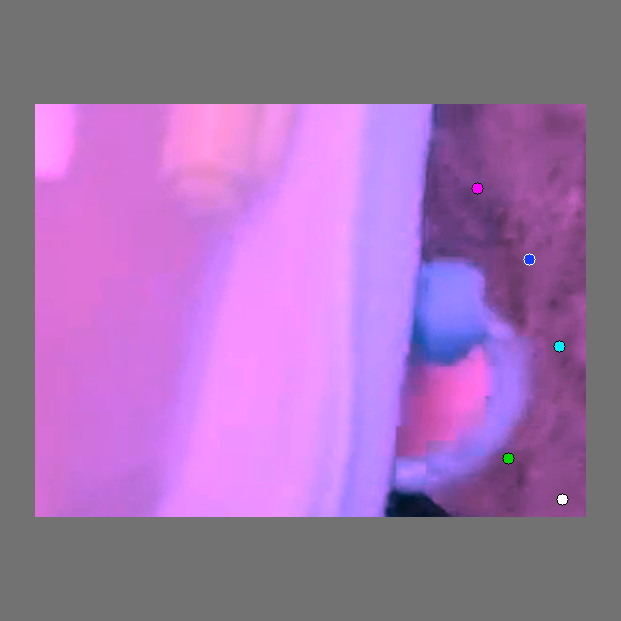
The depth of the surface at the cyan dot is 160 millimetres.
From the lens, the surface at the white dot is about 159 millimetres away.
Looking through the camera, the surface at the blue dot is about 159 millimetres away.
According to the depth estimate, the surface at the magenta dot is 157 millimetres from the camera.
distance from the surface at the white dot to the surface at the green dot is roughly 13 millimetres
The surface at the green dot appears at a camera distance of 157 millimetres.
